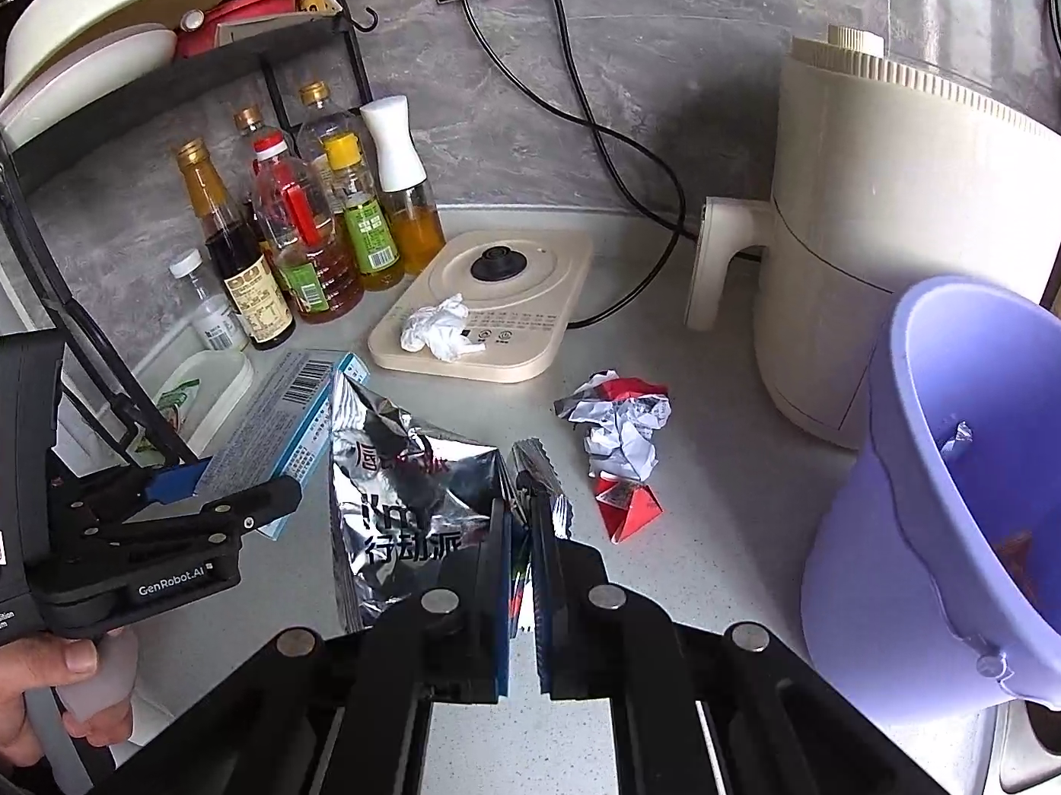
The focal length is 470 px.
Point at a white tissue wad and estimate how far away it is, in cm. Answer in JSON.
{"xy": [438, 327], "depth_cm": 36.1}
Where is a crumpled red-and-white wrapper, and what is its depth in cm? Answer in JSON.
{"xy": [621, 430], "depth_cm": 27.6}
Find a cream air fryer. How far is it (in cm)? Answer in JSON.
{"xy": [895, 232], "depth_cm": 16.4}
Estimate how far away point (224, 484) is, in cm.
20.2
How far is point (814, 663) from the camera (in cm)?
17.6
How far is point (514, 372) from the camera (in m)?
0.351
